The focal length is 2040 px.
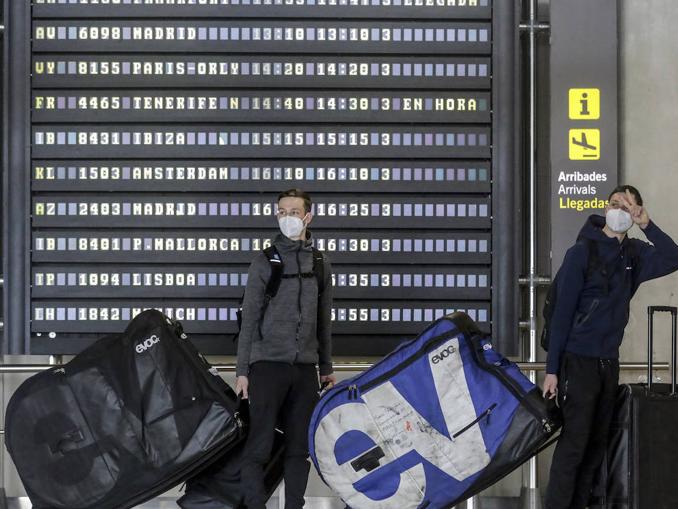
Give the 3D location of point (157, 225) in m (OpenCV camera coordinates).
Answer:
(-1.12, -0.18, 12.63)

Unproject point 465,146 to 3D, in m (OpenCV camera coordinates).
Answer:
(0.79, -0.67, 12.76)

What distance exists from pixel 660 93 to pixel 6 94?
4146 millimetres

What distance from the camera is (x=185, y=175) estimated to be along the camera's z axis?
500 inches

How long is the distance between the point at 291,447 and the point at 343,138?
237 centimetres

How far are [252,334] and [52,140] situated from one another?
2369 millimetres

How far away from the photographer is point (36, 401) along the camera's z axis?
36.2ft

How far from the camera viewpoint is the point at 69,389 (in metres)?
11.1

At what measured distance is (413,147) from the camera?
1275 centimetres

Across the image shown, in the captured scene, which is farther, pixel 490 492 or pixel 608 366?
pixel 490 492

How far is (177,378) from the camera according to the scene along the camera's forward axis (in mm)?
11051

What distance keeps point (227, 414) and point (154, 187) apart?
2257 millimetres

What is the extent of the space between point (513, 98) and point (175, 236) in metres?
2.28

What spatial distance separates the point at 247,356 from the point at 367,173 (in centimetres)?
212

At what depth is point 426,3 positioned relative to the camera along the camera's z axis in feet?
42.0

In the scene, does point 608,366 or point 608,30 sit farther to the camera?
point 608,30

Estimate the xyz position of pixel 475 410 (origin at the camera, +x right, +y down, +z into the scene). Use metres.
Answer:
(0.71, 0.82, 10.66)

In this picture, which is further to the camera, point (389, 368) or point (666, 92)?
point (666, 92)

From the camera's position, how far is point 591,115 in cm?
1292

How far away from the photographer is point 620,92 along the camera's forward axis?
43.2 ft

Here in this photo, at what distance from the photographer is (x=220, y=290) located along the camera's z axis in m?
12.6
